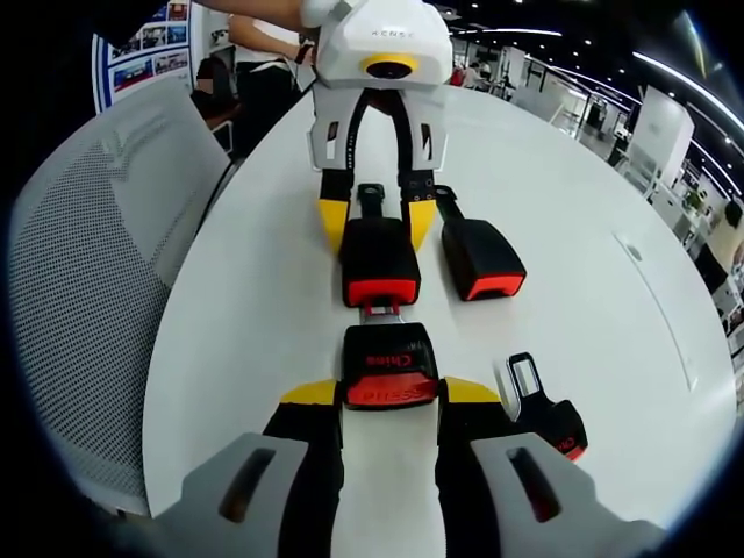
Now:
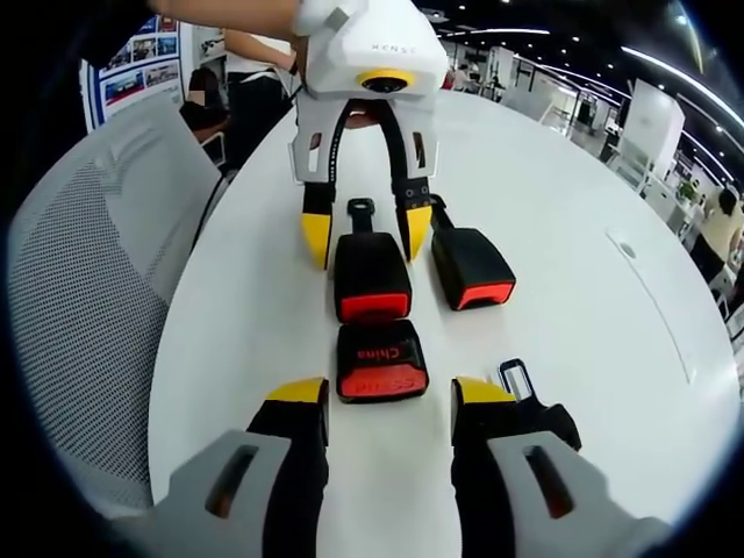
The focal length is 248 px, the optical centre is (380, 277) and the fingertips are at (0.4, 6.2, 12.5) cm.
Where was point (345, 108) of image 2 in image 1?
[360, 99]
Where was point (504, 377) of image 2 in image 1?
[513, 370]
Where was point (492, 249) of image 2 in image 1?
[502, 241]
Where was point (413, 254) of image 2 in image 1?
[416, 245]
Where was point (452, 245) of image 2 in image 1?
[463, 235]
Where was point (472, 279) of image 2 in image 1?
[482, 270]
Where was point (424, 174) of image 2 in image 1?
[430, 167]
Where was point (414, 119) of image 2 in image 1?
[423, 110]
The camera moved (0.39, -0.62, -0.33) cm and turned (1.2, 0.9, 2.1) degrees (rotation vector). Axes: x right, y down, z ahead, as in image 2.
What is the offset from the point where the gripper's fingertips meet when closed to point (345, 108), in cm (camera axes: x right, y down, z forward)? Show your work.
In image 1: (360, 99)
Lens distortion: too large to triangulate
Depth by eye ≈ 14.1 cm
Right of the camera ≈ -2.4 cm
Down from the camera ≈ -11.6 cm
From the fingertips = (right, down, depth) − fingertips = (-2.4, -11.6, 14.1) − (0.4, 6.2, 12.5) = (-2.8, -17.8, 1.6) cm
Would closing now pinch that exact spot? no
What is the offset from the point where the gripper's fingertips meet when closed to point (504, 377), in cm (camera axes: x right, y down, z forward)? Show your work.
In image 1: (513, 370)
Lens distortion: too large to triangulate
Depth by eye ≈ 13.6 cm
Right of the camera ≈ 8.0 cm
Down from the camera ≈ 6.4 cm
From the fingertips = (right, down, depth) − fingertips = (8.0, 6.4, 13.6) − (0.4, 6.2, 12.5) = (7.6, 0.2, 1.1) cm
Would closing now pinch that exact spot? no
